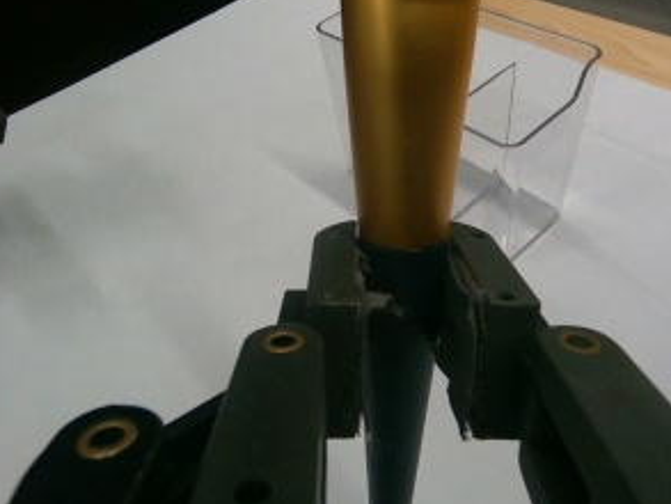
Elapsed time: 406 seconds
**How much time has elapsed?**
The elapsed time is 406 seconds.

**What distance is point (559,65) from the camera at?**
223 millimeters

**What's the camera depth reading for point (79,163)?**
396 millimeters

**How much distance separates the camera from the point at (406,106)?**
77 millimeters

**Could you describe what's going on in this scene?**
A dark two-fingered gripper is holding a tapered object that is gold on its upper part and dark on its lower part. Behind it, a clear plastic container with a divider sits on a white surface. A strip of wood-coloured surface shows in the top right corner, and something black fills the top left.

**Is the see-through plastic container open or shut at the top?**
Open

